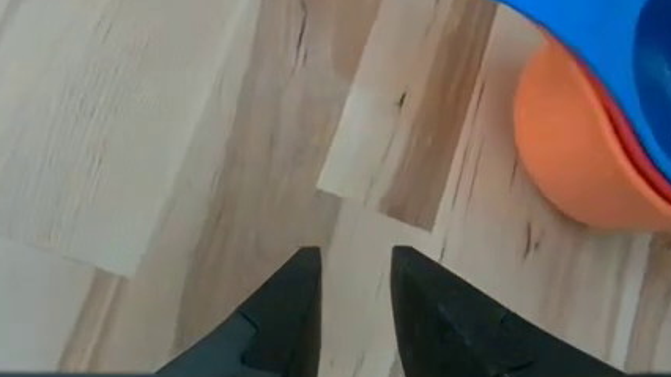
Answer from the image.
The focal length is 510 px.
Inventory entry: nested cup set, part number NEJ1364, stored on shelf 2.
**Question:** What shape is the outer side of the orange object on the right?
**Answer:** Its outer side is rounded and curved.

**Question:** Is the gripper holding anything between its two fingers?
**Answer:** No, there is nothing between the gripper's fingers.

**Question:** Need the camera-distance difference: the spot at pixel (x=367, y=319) minus the spot at pixel (x=301, y=341). Reply in plain English.
**Answer:** Along the optical axis, the spot at pixel (x=367, y=319) is offset behind the spot at pixel (x=301, y=341) by 0.104 meters.

**Question:** need distance the spot at pixel (x=375, y=100) to the orange cup near (x=582, y=164)
Reply in plain English.
**Answer:** The spot at pixel (x=375, y=100) and the orange cup near (x=582, y=164) are 0.070 meters apart.

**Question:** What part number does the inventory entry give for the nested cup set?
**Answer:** NEJ1364

**Question:** Along the viewing direction, how far away is the spot at pixel (x=145, y=126)? Reply in plain English.
**Answer:** The camera is separated from the spot at pixel (x=145, y=126) by 0.162 meters.

**Question:** How far is the spot at pixel (x=367, y=319) located from the spot at pixel (x=563, y=311)? Reply in plain English.
**Answer:** A straight line from the spot at pixel (x=367, y=319) to the spot at pixel (x=563, y=311) would be 0.075 meters long.

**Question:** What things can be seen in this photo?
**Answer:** A wood surface, some blue, red and orange cups or bowls, and two black gripper fingers are in view.

